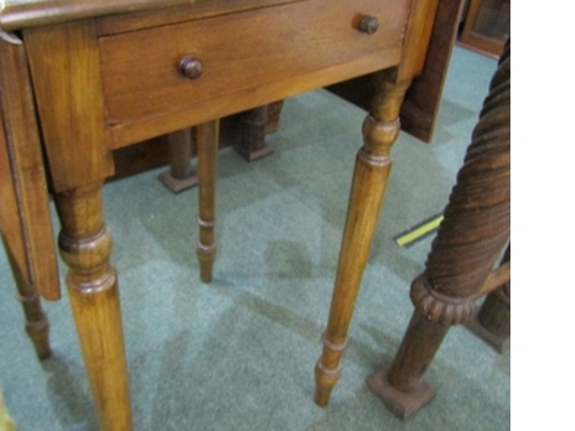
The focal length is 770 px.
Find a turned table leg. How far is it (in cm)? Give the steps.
Pixel: (458, 254)
Opposite edges: (399, 415), (508, 49)
Span in pixels = √((508 - 399)² + (415 - 49)²) = 382 px
Actual span ≈ 48.2 cm
Depth = focal length · actual span / span in pixels = 770 · 48.2 / 382 = 97.2 cm
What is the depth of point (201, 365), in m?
1.171
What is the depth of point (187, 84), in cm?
68.6
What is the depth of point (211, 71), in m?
0.696
